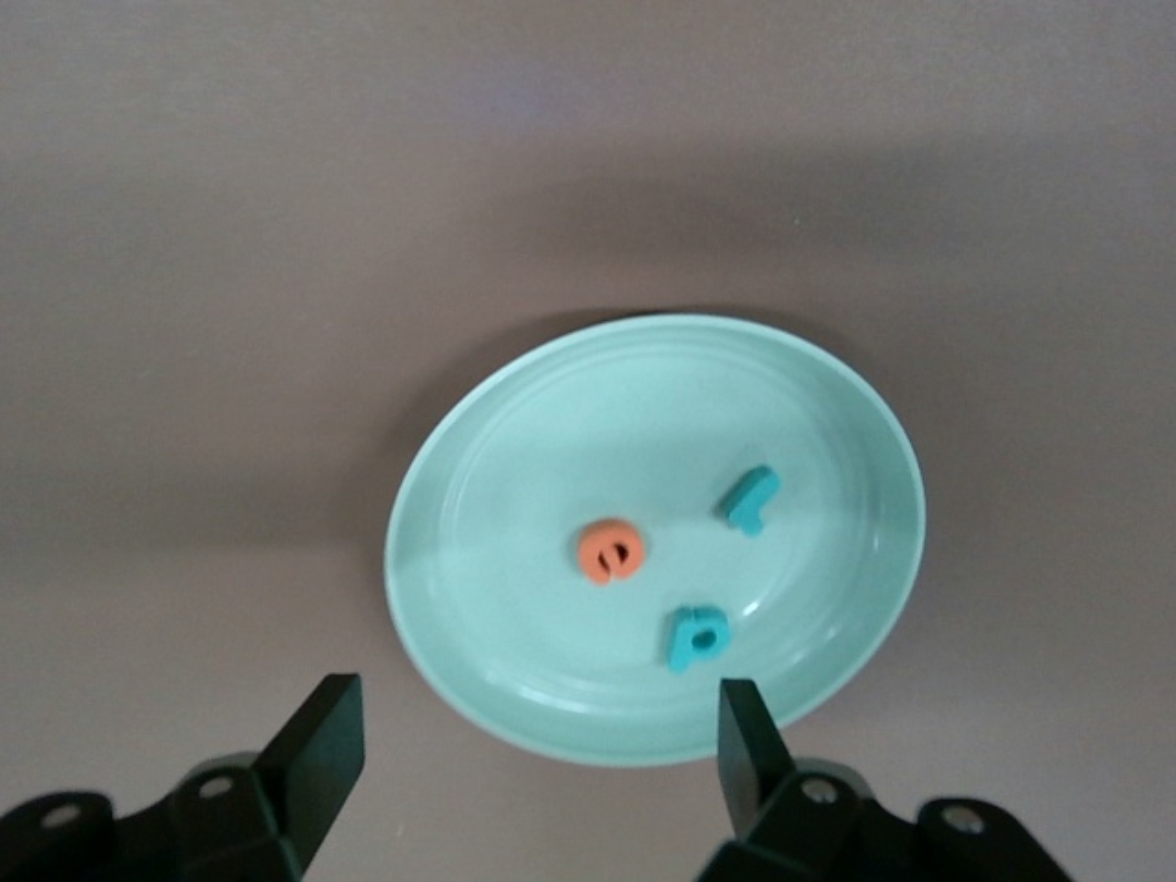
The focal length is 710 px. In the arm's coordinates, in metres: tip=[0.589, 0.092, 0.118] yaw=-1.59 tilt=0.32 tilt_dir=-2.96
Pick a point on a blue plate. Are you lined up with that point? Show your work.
Blue plate: pixel (634, 421)
Going straight down, the gripper lands at: (539, 480)
Gap right in the image ≈ 0.036 m
Gap up in the image ≈ 0.023 m
Image right, in the arm's axes = (cos(yaw), sin(yaw)) = (cos(-1.59), sin(-1.59)) = (-0.019, -1.000)
Image up, in the arm's axes = (-sin(yaw), cos(yaw)) = (1.000, -0.019)
Move = gap right × image right + gap up × image up = 0.036 × (-0.019, -1.000) + 0.023 × (1.000, -0.019) = (0.022, -0.036) m
Target = tip + move = (0.589, 0.092) + (0.022, -0.036) = (0.611, 0.056) m
Distance to move = √(0.022² + (-0.036)²) = 0.042 m
Lined up (within 0.02 m)? 0.042 ≥ 0.02, so no
